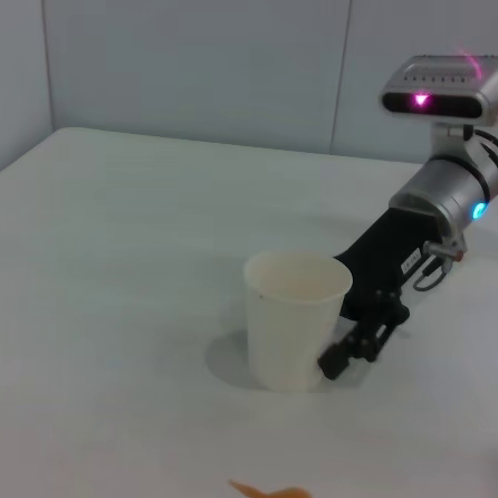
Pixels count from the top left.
Prompt: how wide is the cup, more than 2.4 cm?
Response: yes

Prompt: Depth to the cup, please.
Response: The depth is 43.0 cm.

Prompt: What does the cup measure lengthwise?
Response: 9.6 cm or so.

